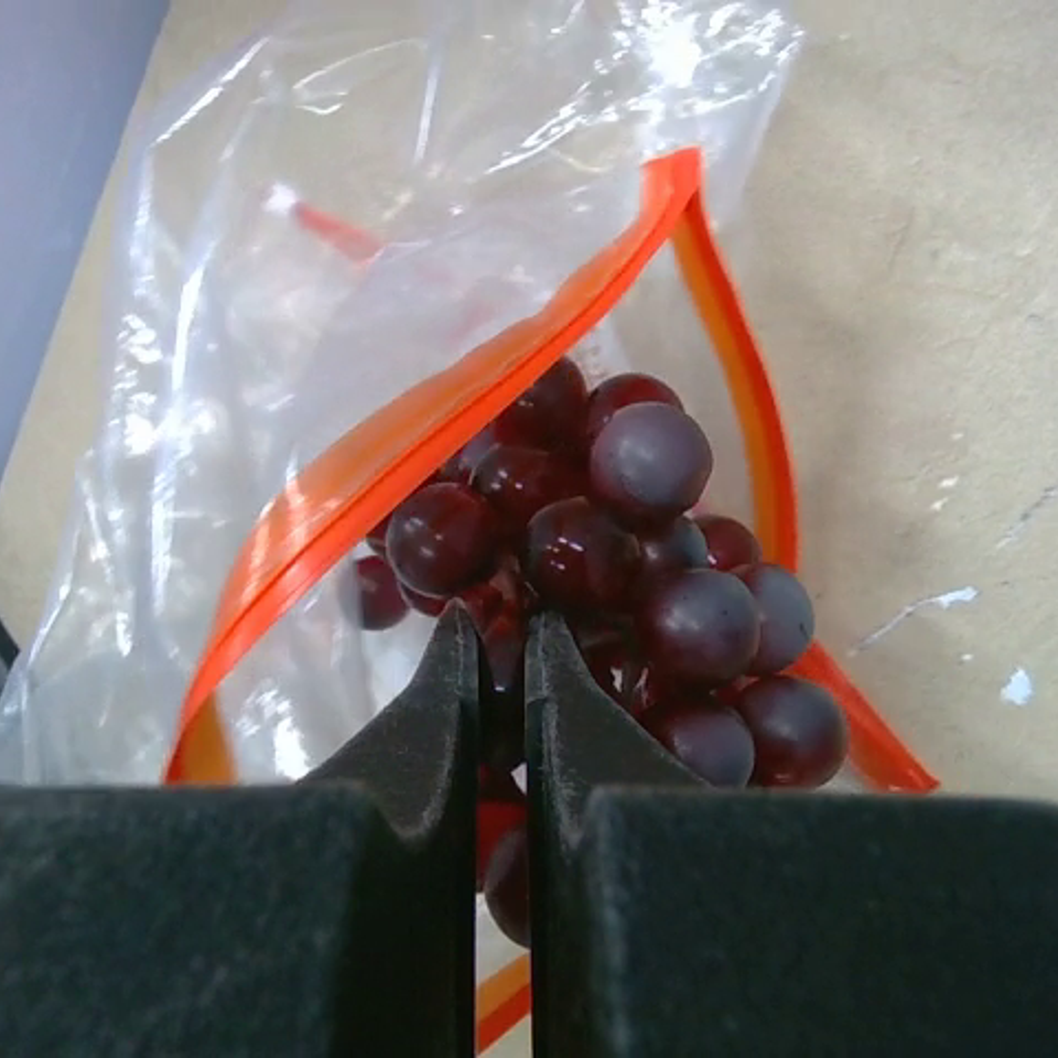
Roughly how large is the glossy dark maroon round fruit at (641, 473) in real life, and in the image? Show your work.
True size ≈ 2.0 cm
Edge pixels: (611, 512), (687, 417)
Size in the image = √((687 - 611)² + (512 - 417)²) = 122 px
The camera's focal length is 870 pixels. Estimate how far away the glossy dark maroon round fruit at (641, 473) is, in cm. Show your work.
Depth = focal length · true size / size in the image = 870 · 2.0 / 122 = 14.3 cm
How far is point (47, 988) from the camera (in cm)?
3.0
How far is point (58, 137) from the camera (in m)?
0.468
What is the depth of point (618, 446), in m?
0.141
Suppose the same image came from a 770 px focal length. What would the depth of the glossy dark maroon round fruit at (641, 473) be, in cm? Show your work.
Depth = focal length · true size / size in the image = 770 · 2.0 / 122 = 12.6 cm
